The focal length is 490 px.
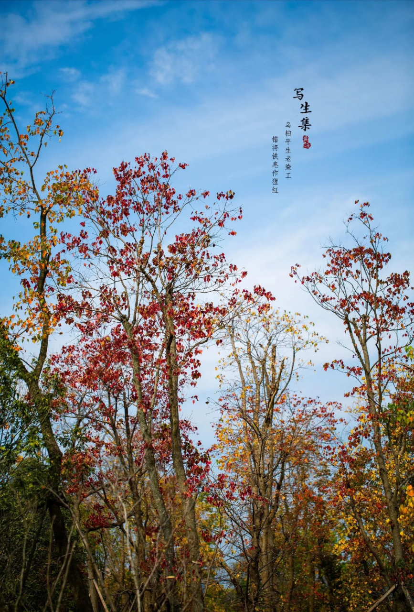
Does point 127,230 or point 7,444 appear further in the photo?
point 127,230

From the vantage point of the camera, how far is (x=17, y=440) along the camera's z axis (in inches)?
421

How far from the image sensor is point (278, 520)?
23.4 meters

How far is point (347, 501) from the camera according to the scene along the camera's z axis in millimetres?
16734

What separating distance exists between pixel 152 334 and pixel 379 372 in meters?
7.04

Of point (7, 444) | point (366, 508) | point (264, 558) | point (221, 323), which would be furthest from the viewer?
point (366, 508)

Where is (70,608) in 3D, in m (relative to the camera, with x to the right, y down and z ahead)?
(-4.26, 9.43, 15.20)

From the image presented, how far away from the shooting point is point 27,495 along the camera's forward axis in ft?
36.4

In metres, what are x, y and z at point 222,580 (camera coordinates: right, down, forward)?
(0.30, 5.29, 9.40)

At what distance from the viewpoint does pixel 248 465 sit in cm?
1888

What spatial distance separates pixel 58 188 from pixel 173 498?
8.89m

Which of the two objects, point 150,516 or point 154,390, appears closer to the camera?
point 154,390

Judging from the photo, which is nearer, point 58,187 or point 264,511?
point 264,511

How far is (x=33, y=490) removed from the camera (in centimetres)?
1112

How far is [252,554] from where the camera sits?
11156mm

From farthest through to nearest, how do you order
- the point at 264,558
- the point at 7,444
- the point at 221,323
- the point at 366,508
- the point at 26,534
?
the point at 366,508
the point at 264,558
the point at 221,323
the point at 7,444
the point at 26,534

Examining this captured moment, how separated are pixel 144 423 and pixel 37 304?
14.1 ft

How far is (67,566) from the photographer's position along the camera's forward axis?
496 centimetres

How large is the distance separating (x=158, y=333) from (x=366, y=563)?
61.6 feet

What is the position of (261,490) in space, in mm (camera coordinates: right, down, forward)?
(1275, 4311, 11422)

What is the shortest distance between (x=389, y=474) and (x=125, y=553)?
15.0 metres

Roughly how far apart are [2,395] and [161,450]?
4.91m

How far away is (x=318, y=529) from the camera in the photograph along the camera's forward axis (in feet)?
80.1
